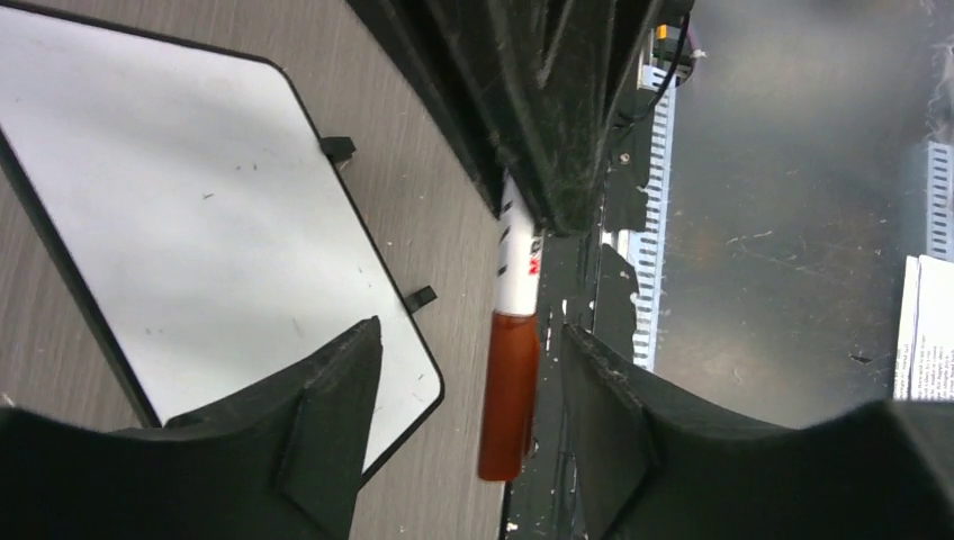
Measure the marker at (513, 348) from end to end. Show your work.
True size ≈ 6.4 cm
Edge pixels: (502, 481), (526, 208)
Size in pixels = √((526 − 502)² + (481 − 208)²) = 274 px
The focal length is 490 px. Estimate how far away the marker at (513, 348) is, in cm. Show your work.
Depth = focal length × true size / size in pixels = 490 × 6.4 / 274 = 11.4 cm
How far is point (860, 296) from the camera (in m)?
0.524
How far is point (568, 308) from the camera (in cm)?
44.8
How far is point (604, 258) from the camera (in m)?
0.458
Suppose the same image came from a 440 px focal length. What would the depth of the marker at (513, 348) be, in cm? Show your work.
Depth = focal length × true size / size in pixels = 440 × 6.4 / 274 = 10.3 cm
